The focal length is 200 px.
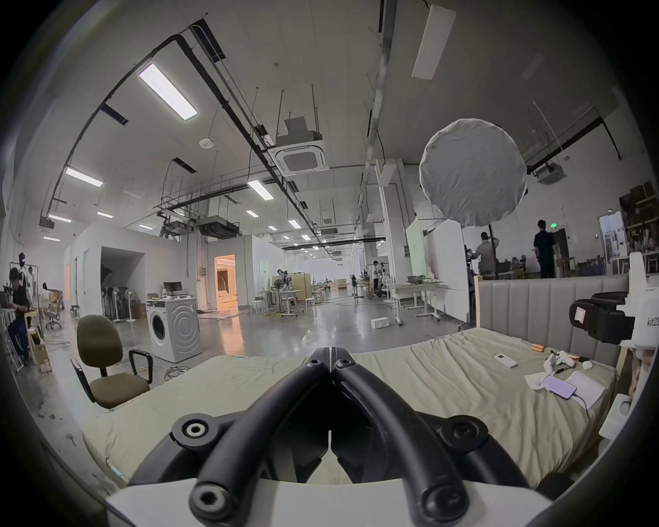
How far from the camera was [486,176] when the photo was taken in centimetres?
98.0

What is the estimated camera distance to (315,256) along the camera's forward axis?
8.059 metres

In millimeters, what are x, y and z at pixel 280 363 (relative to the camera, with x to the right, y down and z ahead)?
(-301, 608, 1074)

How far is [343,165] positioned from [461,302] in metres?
6.139

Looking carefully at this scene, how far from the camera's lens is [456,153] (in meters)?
1.006

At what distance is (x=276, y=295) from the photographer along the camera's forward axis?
684.7 cm

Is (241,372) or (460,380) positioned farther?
(241,372)

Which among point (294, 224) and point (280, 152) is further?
point (294, 224)

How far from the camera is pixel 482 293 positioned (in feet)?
3.635

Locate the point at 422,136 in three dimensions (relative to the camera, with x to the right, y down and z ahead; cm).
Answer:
(296.1, -408.4, 489.4)

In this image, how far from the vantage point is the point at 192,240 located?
265.32 inches

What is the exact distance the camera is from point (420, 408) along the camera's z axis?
0.510 metres

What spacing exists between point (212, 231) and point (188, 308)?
5.380m

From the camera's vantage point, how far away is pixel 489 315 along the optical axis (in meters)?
1.021

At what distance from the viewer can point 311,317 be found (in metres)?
5.243

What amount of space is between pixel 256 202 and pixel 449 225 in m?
7.495

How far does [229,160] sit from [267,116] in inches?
91.26

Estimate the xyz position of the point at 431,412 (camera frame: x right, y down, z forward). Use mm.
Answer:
(339, 498, 469)

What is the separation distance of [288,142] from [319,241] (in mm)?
5326

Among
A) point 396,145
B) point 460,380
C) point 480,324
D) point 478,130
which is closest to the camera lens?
point 460,380

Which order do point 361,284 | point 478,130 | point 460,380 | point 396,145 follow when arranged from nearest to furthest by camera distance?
point 460,380, point 478,130, point 396,145, point 361,284

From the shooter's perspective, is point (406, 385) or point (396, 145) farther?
point (396, 145)

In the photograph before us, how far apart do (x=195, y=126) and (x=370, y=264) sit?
782.3cm
